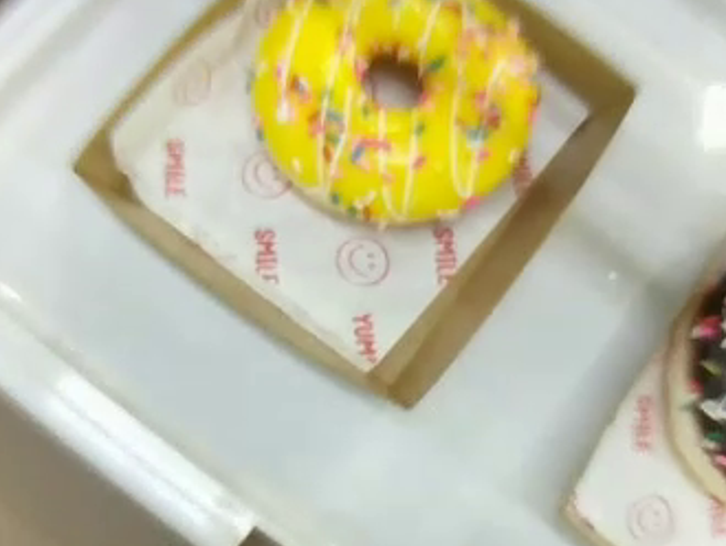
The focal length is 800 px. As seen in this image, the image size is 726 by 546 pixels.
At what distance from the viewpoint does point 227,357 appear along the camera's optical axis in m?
0.254

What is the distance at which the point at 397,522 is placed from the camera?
0.247 meters

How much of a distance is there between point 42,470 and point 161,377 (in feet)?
0.170

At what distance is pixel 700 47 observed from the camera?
30.8 centimetres

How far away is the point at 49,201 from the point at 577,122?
18.8 centimetres

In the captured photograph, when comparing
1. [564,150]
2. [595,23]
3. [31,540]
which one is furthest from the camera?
[595,23]

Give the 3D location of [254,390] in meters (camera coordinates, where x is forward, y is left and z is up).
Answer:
(0.252, 0.035, -0.037)

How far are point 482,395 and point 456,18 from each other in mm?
125

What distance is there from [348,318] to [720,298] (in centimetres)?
12.3

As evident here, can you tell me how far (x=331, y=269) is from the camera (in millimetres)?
265

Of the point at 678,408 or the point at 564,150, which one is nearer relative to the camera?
the point at 678,408

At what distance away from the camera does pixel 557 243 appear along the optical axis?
0.277 meters

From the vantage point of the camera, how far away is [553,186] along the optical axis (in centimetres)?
26.6

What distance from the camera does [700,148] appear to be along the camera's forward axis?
295 mm

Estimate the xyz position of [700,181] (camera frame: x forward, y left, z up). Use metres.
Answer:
(0.291, -0.131, 0.038)

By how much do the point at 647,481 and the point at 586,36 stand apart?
172mm

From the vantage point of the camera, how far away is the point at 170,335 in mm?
253

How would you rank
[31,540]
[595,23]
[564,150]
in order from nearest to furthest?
[31,540] < [564,150] < [595,23]

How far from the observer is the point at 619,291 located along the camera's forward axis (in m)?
0.276

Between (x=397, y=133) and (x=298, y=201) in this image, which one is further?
(x=298, y=201)

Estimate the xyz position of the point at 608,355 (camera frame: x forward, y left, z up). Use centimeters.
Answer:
(26.9, -8.6, -2.8)

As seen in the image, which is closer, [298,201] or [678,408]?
[678,408]

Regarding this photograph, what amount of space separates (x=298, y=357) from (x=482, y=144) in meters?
0.090
